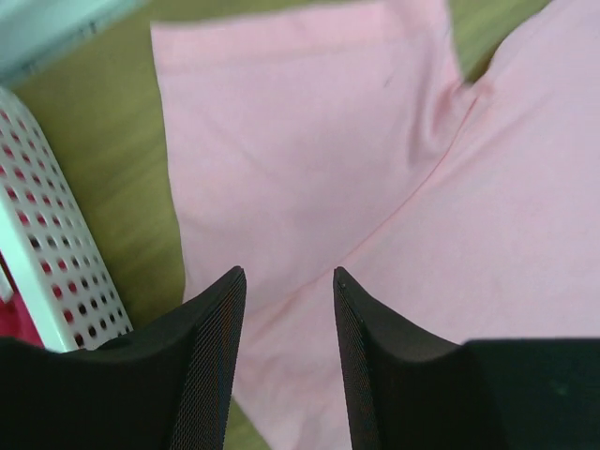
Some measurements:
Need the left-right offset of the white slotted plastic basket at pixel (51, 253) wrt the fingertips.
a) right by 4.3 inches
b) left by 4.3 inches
b) left by 4.3 inches
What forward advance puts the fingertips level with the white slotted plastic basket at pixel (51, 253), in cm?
1.5 centimeters
